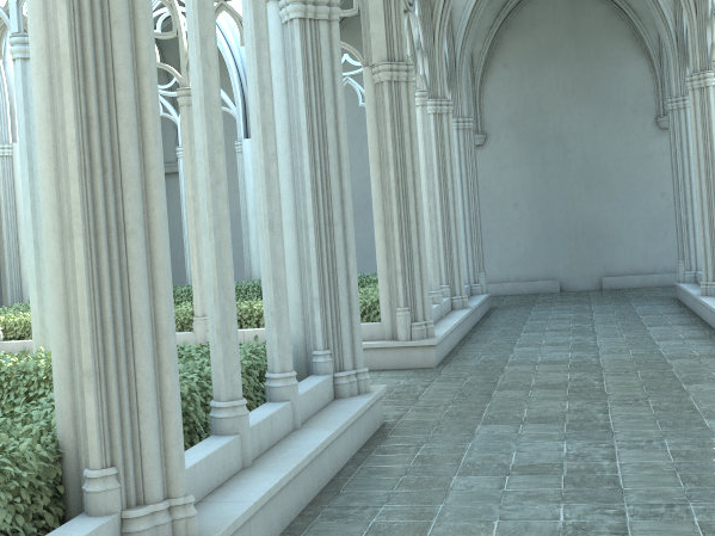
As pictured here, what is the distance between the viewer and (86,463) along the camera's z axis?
5173mm

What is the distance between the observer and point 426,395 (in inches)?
461

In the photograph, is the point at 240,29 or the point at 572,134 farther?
the point at 572,134

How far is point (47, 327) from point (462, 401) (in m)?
4.33

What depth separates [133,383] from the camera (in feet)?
17.1

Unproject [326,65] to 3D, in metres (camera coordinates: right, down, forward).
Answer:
(-0.29, -1.86, 9.66)

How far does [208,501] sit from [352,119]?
2177 centimetres

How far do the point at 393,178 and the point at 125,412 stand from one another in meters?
9.22

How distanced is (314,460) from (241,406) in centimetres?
90

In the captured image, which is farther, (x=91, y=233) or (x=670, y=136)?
(x=670, y=136)

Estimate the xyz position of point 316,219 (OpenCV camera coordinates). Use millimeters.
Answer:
(-369, -445, 9585)

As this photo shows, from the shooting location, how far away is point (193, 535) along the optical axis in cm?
534

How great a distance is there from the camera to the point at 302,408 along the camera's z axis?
8.52 meters

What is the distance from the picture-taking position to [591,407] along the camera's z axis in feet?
34.0

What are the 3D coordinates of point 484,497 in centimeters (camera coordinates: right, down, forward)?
(85, 155, 727)

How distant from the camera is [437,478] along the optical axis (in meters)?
7.89

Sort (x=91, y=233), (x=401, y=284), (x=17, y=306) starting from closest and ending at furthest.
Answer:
(x=91, y=233), (x=401, y=284), (x=17, y=306)

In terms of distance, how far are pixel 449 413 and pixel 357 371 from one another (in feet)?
4.10

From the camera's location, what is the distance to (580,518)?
6.62m

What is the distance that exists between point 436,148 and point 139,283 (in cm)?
1374

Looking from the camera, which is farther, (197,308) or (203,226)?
(197,308)

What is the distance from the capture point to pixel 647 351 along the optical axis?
558 inches

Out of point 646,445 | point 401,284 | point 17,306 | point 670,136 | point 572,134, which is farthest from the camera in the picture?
point 572,134
